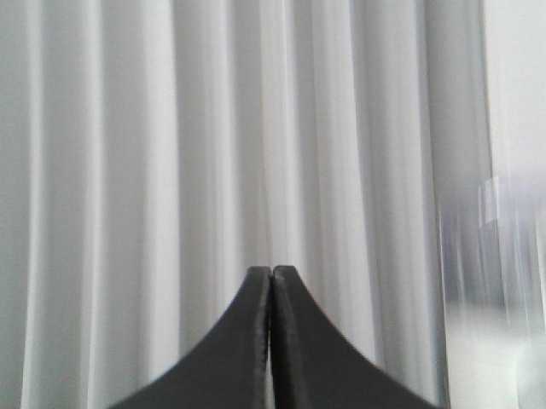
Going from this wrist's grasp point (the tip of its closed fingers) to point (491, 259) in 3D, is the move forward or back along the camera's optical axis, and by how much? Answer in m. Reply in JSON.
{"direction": "forward", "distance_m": 0.605}

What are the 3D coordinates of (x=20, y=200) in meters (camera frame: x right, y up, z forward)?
(-0.518, -0.020, 0.879)

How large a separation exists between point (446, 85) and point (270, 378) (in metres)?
0.888

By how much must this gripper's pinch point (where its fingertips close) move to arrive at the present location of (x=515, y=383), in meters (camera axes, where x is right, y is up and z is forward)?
(0.331, -0.232, 0.456)

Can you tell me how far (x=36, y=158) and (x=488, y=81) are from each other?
92.6 centimetres

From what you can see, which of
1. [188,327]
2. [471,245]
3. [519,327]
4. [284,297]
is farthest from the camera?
[188,327]

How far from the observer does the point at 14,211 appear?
887mm

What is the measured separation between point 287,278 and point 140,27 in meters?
0.904

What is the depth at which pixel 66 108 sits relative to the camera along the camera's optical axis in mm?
877

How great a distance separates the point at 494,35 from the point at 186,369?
97.4cm

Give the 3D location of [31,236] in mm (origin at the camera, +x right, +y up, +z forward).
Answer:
(-490, -93, 869)

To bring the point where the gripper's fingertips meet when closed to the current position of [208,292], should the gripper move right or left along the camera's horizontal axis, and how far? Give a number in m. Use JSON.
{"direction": "left", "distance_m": 0.127}

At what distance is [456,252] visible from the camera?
2.568 ft

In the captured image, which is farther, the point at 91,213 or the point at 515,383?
the point at 91,213

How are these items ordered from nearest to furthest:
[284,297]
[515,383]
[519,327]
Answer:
[284,297]
[515,383]
[519,327]

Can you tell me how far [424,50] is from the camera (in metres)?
0.870

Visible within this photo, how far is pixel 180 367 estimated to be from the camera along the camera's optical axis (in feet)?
0.229

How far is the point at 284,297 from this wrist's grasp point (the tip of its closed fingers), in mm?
25

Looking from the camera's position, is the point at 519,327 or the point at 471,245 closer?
the point at 519,327

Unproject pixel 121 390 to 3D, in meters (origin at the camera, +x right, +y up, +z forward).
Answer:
(-0.292, -0.390, 0.831)

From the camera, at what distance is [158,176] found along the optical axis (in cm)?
86.9

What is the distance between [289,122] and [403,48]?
28.2 cm

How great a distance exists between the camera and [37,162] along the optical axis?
868 mm

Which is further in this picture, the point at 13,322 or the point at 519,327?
the point at 13,322

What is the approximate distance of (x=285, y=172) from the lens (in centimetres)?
86.4

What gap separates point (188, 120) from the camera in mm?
880

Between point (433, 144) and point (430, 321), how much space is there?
351mm
